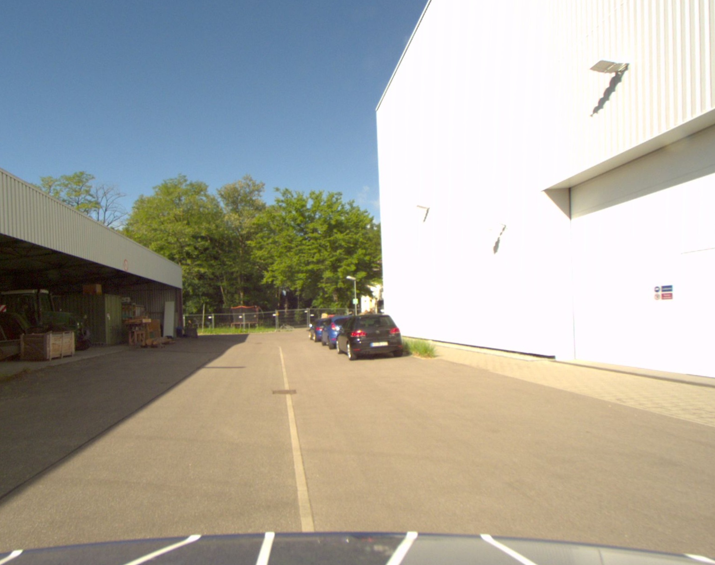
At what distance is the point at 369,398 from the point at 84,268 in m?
22.7

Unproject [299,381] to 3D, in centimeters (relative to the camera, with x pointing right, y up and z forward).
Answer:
(-161, -262, 1097)

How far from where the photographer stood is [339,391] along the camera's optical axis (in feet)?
30.6

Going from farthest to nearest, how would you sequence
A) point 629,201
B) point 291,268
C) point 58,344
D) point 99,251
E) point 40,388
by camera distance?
point 291,268
point 99,251
point 58,344
point 629,201
point 40,388

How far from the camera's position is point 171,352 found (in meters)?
18.1

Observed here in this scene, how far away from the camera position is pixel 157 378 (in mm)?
10376

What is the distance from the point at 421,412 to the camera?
7.23 meters

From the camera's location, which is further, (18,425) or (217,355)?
(217,355)

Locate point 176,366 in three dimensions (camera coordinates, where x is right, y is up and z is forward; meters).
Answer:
(-6.01, -2.75, 12.87)

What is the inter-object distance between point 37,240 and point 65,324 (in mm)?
6625

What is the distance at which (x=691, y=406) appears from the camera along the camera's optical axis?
7.21 meters

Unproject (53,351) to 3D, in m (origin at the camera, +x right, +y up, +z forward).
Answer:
(-11.03, -2.42, 13.26)

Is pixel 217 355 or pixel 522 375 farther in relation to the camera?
pixel 217 355

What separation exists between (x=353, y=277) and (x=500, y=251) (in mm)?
29358

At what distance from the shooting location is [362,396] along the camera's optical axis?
28.2 feet

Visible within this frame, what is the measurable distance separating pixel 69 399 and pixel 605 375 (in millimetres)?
11460

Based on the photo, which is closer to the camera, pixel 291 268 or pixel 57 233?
pixel 57 233

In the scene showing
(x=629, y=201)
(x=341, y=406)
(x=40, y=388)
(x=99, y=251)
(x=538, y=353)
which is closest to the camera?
(x=341, y=406)

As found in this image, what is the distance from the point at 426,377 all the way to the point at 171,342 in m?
17.6

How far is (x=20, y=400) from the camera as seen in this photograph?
23.8ft

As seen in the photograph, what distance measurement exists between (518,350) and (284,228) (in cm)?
3508

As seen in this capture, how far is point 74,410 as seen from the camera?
6.60 meters

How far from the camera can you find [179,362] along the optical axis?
14.2 m
